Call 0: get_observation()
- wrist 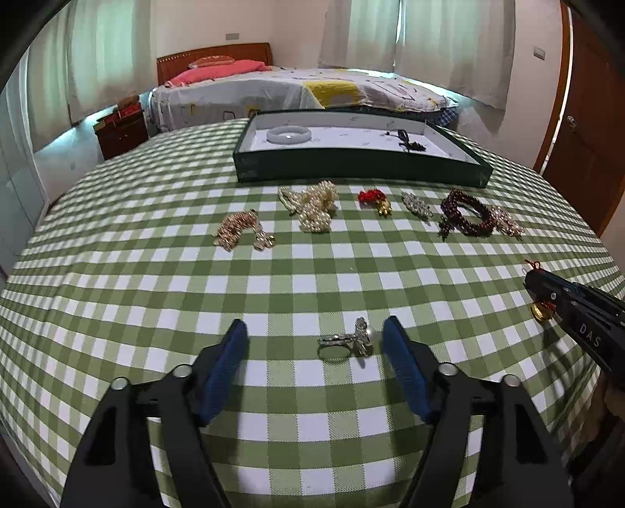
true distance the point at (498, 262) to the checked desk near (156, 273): 0.285 m
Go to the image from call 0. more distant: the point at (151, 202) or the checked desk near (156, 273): the point at (151, 202)
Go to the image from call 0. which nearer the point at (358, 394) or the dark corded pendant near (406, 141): the point at (358, 394)
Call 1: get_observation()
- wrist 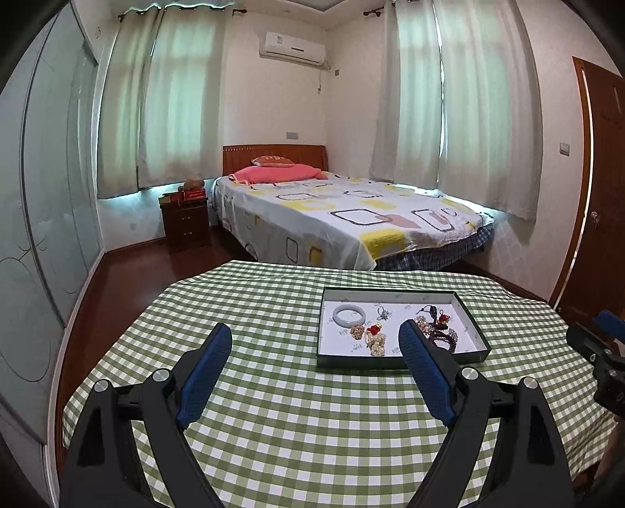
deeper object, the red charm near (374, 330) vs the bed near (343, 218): the bed
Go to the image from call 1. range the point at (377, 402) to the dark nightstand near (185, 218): 2.159 m
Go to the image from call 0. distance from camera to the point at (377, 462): 0.079 m
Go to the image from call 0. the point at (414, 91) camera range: 1.059 m
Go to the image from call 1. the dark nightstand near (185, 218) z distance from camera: 1.938 m
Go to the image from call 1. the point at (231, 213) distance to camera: 1.794 m
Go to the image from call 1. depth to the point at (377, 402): 0.307 m
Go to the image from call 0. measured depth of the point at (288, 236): 0.181 m
